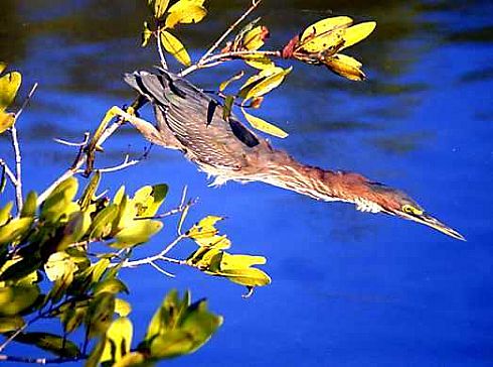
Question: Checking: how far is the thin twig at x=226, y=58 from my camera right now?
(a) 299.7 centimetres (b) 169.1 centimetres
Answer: b

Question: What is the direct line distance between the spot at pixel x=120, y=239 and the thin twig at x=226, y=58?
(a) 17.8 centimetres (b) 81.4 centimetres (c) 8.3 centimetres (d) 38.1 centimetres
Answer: d

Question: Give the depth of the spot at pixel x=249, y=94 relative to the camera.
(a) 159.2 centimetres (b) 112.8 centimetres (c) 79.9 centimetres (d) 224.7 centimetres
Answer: a

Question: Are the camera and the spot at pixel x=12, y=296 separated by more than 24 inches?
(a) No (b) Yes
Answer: b

